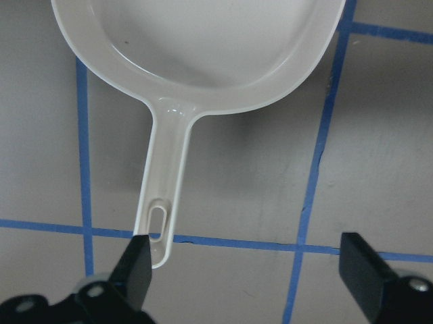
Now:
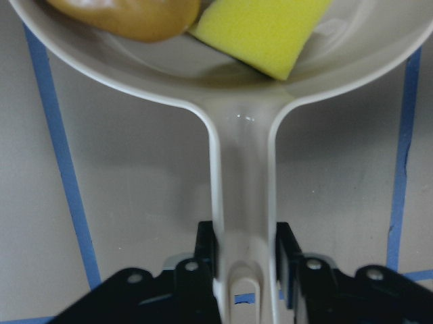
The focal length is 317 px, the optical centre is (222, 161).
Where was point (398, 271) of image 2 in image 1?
[306, 242]
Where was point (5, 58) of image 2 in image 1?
[59, 38]
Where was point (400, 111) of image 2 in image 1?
[319, 125]
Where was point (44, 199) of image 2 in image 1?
[64, 138]
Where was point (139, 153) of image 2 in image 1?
[135, 119]
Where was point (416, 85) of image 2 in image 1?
[332, 110]
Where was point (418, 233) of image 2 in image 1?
[322, 216]
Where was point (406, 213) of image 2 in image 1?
[316, 200]
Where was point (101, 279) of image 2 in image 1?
[91, 204]
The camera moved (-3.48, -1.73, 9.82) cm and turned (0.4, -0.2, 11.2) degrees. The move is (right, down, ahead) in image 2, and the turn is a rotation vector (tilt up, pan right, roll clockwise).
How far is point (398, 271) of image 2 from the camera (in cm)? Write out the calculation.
In image 1: (306, 242)
Lens distortion: small
Corrected for the turn = (306, 242) rotated by (-0.4, 0.2, -11.2) degrees = (322, 226)
Shift in x = 322 − 398 = -76 px
Pixels from centre = 322 − 222 = 100 px
Depth = (focal length × move right − pixels from centre × move ahead) ÷ shift = (317 × (-3.48) − 100 × 9.82) ÷ (-76) = (-1103.16 − 982) ÷ (-76) = -2085.16 ÷ (-76) = 27.4 cm
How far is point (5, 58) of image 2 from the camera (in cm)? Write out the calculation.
In image 1: (59, 38)
Lens distortion: small
Corrected for the turn = (59, 38) rotated by (-0.4, 0.2, -11.2) degrees = (40, 74)
Shift in x = 40 − 5 = 35 px
Pixels from centre = 40 − 222 = -182 px
Depth = (focal length × move right − pixels from centre × move ahead) ÷ shift = (317 × (-3.48) − (-182) × 9.82) ÷ 35 = (-1103.16 − (-1787.24)) ÷ 35 = 684.08 ÷ 35 = 19.5 cm
